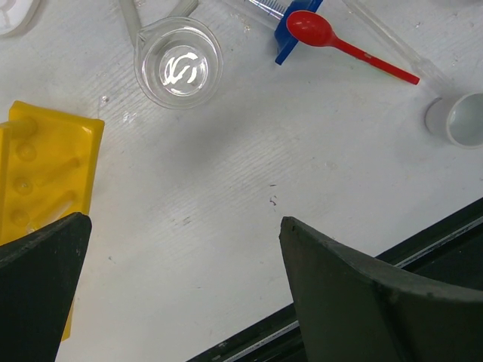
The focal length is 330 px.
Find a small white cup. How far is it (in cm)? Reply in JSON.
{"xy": [463, 118], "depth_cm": 27.1}
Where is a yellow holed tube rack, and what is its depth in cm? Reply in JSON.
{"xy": [35, 152], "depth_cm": 28.0}
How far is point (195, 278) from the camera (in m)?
0.33
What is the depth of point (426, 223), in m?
0.31
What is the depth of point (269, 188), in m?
0.30
